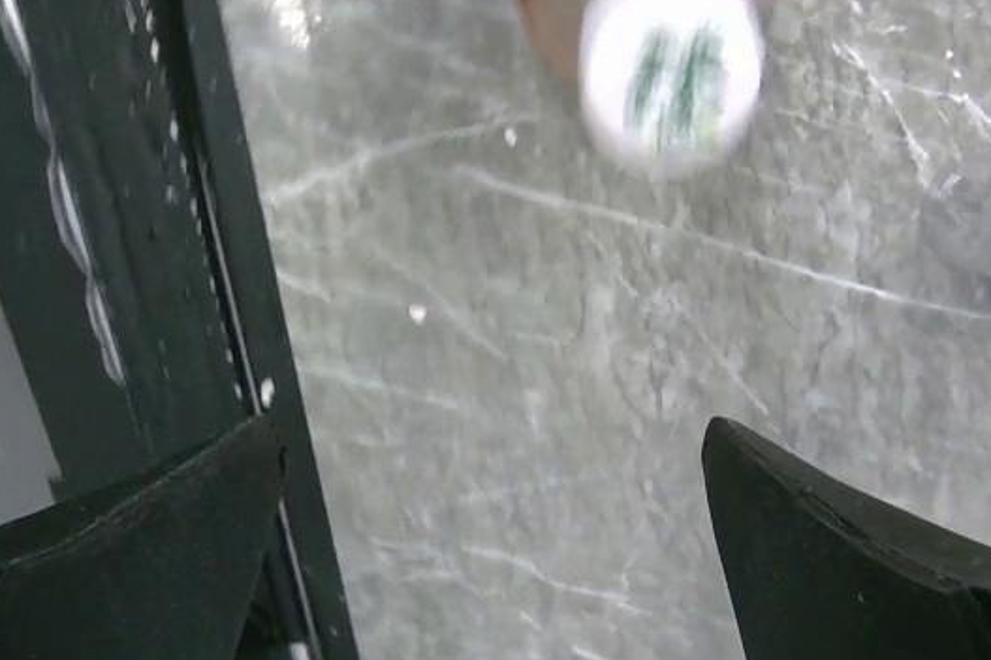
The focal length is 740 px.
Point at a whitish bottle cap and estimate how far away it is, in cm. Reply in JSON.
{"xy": [672, 57], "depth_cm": 11.6}
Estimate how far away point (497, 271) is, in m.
0.401
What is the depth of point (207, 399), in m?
0.418
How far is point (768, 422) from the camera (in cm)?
43.3
